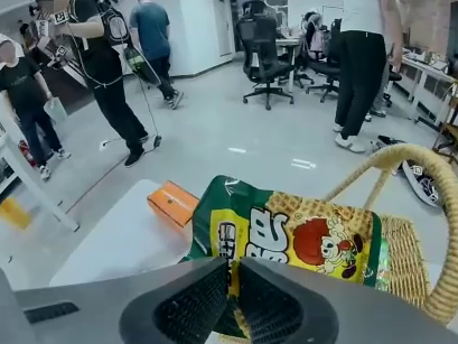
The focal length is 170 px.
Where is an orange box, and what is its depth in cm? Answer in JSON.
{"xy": [171, 203], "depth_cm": 38.7}
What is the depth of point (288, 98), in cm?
216.5
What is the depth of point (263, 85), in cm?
237.0
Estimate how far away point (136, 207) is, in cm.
48.1
